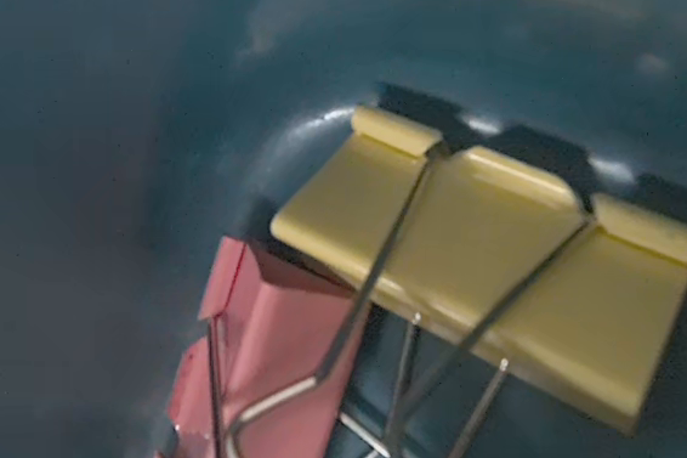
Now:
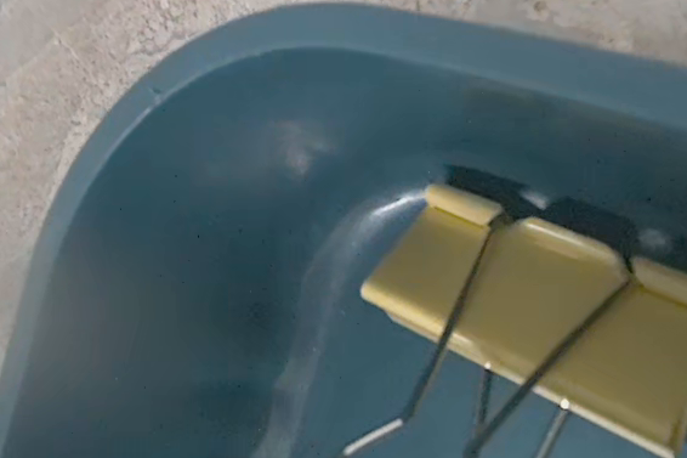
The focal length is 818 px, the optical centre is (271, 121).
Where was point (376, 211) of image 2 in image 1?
[294, 132]
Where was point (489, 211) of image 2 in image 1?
[426, 140]
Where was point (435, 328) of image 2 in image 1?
[358, 271]
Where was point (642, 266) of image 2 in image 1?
[604, 206]
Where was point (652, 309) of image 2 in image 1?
[615, 255]
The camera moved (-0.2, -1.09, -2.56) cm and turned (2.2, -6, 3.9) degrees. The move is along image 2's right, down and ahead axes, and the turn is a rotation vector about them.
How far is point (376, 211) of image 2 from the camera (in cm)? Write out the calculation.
Match in image 1: (294, 132)
Lens distortion: small
With the camera's turn undone = (294, 132) rotated by (-2.2, 6, -3.9) degrees = (382, 159)
Shift in y = 159 - 211 = -52 px
Pixels from centre = 159 - 121 = 38 px
Depth = (focal length · move down - pixels from centre · move ahead) / shift = (818 · (-1.09) - 38 · (-2.56)) / (-52) = (-891.62 - (-97.28)) / (-52) = -794.34 / (-52) = 15.3 cm
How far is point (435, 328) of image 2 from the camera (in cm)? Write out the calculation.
Match in image 1: (358, 271)
Lens distortion: small, but non-square pixels can throw off triangulation
Depth by eye ≈ 13.6 cm
